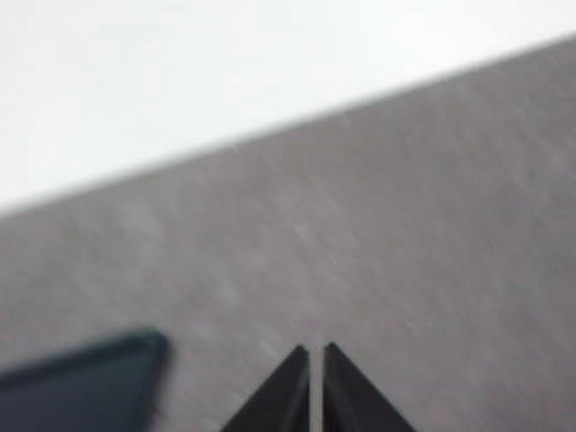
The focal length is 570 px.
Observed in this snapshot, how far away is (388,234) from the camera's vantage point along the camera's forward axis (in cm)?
43.2

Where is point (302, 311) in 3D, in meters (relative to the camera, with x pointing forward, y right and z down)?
(0.385, 0.009, 0.064)

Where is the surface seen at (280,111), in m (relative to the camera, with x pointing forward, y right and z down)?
(0.716, -0.009, -0.129)

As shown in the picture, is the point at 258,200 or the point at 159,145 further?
the point at 159,145

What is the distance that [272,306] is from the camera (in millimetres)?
402

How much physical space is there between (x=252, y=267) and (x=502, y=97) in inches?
12.81

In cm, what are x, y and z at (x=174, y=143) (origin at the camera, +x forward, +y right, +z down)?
(73.8, -14.4, -9.1)

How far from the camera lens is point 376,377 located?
312mm

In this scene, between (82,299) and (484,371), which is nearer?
(484,371)

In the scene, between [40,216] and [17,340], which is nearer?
[17,340]

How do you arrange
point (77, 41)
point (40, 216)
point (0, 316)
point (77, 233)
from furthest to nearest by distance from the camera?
point (40, 216) > point (77, 41) > point (77, 233) > point (0, 316)

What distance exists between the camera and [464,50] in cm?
67.6

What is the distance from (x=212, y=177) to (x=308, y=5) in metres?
0.222

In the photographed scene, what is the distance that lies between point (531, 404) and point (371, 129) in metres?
0.406

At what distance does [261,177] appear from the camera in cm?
60.8

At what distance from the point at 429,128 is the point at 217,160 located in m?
0.258

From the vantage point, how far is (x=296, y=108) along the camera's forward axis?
2.339ft

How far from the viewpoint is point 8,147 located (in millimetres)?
746

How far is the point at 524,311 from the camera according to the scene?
31.8 cm

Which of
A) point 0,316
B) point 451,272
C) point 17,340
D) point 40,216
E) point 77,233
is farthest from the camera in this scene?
point 40,216

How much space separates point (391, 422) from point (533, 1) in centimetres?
67.7

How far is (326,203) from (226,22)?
0.926 ft

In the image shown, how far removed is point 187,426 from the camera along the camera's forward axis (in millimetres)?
327
